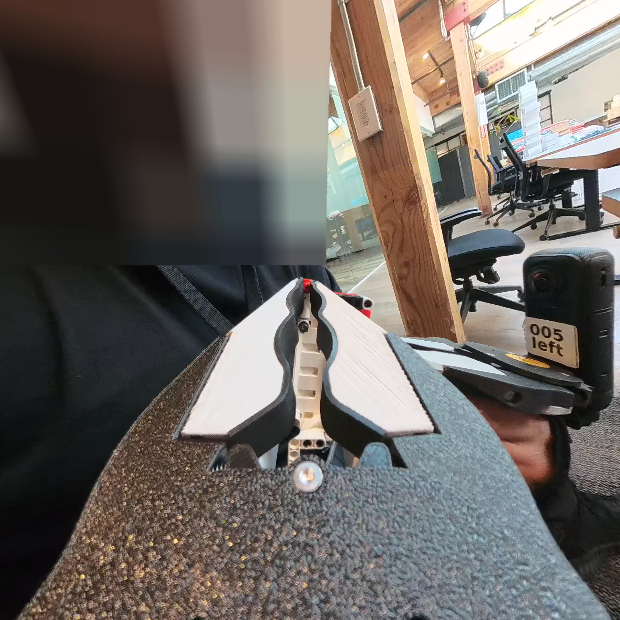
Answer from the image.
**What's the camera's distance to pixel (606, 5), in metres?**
Estimated at 4.713 metres.

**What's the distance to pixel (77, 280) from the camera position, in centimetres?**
Its depth is about 18.3 centimetres.

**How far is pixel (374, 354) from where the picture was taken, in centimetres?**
8.7 centimetres, roughly.

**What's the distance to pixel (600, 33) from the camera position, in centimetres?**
I'd say 492.9 centimetres.

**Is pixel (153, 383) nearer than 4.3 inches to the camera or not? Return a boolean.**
false

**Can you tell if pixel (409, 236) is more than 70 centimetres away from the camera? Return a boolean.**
true

